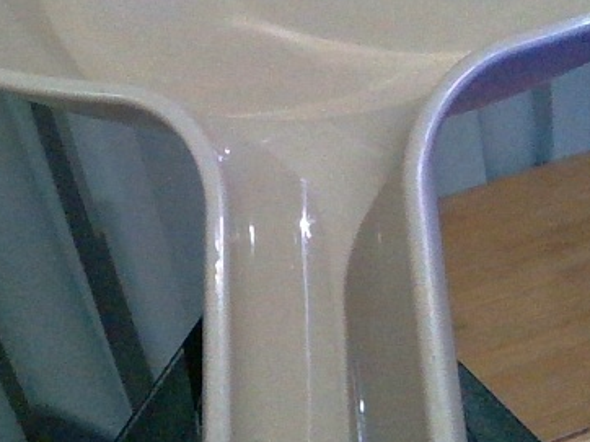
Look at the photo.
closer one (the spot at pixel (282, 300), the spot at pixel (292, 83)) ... the spot at pixel (282, 300)
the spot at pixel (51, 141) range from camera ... 66.8 cm
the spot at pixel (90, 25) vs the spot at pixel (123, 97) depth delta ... 8.6 cm
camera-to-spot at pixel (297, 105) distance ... 15.2 cm
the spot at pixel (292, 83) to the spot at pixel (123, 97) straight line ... 7.7 cm
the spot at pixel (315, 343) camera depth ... 8.5 cm
